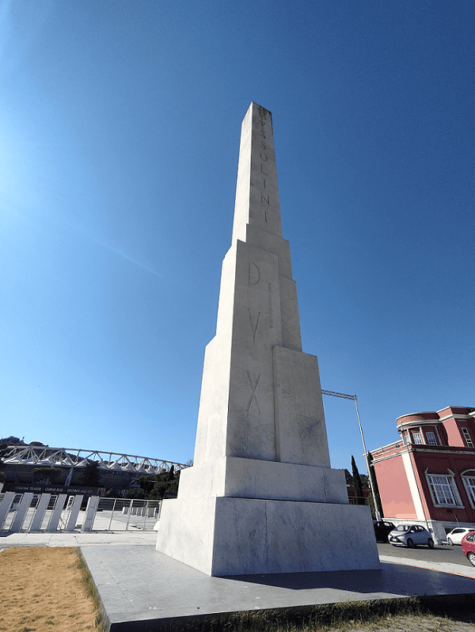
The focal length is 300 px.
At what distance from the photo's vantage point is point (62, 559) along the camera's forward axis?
5383 mm

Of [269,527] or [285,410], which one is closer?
[269,527]

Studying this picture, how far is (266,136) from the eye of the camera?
439 inches

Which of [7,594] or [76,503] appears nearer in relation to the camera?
[7,594]

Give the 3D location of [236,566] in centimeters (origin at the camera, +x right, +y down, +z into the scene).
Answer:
(-2, 337, 405)

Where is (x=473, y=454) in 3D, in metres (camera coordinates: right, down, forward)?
(21.22, 12.44, 27.08)

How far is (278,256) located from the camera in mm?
8492

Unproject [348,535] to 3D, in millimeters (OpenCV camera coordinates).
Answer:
(1889, 3737, 5121)

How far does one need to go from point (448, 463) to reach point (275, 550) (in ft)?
98.7

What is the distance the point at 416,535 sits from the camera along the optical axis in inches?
709

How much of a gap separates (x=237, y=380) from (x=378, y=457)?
106 ft

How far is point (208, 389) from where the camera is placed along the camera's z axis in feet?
22.3

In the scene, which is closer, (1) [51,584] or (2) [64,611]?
(2) [64,611]

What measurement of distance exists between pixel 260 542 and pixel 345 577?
1239mm

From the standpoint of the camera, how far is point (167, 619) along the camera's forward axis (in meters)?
2.26

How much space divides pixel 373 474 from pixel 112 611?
3544 cm

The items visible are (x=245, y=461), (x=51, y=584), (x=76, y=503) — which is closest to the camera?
(x=51, y=584)

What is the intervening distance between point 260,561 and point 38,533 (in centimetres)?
1271

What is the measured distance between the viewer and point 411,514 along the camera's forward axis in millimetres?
25938

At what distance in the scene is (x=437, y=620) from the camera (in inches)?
120

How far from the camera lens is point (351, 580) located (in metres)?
3.98

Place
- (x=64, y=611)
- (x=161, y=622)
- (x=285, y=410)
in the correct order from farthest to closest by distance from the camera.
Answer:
(x=285, y=410)
(x=64, y=611)
(x=161, y=622)

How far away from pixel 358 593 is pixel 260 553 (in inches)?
56.1
